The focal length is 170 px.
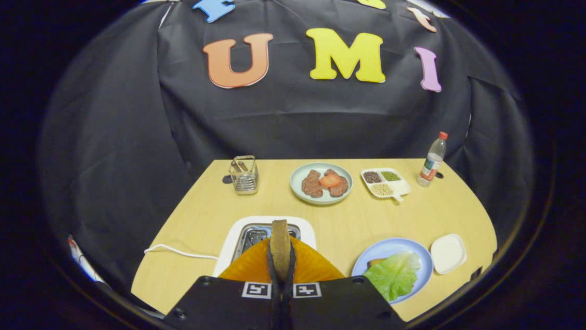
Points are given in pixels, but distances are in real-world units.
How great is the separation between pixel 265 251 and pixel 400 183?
22.14 inches

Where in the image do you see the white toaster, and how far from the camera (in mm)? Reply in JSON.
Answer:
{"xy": [241, 231], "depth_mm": 198}

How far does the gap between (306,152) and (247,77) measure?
486mm

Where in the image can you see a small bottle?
(432, 160)

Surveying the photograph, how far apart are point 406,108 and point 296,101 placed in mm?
563

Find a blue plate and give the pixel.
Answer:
[426, 267]

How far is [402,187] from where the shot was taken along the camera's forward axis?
481 mm

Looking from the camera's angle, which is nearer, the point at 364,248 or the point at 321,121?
the point at 364,248

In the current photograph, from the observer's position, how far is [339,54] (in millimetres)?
549

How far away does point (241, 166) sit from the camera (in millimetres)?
473

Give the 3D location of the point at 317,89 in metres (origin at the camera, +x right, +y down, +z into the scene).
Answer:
(0.110, -0.374, 0.646)

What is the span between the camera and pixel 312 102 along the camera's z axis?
2.222 ft

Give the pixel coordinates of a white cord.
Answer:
[174,250]

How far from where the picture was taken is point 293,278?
73mm

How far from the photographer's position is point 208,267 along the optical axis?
25.7cm

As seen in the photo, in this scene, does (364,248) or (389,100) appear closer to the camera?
(364,248)

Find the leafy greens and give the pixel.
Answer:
(394,274)

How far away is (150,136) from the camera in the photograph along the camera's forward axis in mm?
522

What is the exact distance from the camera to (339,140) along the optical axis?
0.765 metres

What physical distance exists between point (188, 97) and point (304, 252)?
0.810 meters

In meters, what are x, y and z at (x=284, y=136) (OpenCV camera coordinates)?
(-0.038, -0.150, 0.757)

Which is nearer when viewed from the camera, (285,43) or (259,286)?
(259,286)

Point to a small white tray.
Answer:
(448,253)
